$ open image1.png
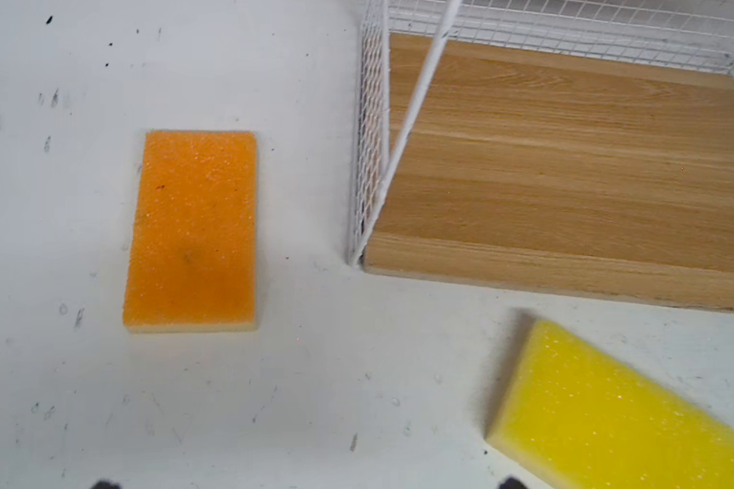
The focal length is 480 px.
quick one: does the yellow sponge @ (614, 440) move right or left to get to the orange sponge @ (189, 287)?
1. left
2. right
1

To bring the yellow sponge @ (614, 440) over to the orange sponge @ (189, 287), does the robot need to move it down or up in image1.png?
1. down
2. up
2

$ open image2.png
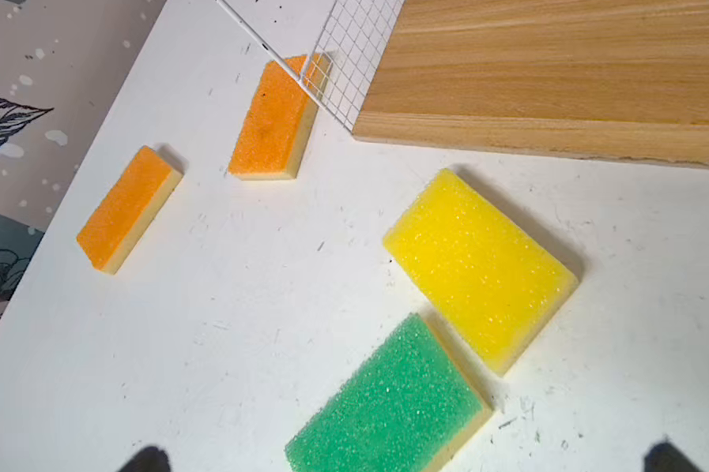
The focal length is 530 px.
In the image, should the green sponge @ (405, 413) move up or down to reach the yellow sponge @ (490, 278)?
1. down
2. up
2

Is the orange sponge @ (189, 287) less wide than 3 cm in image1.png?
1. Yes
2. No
2

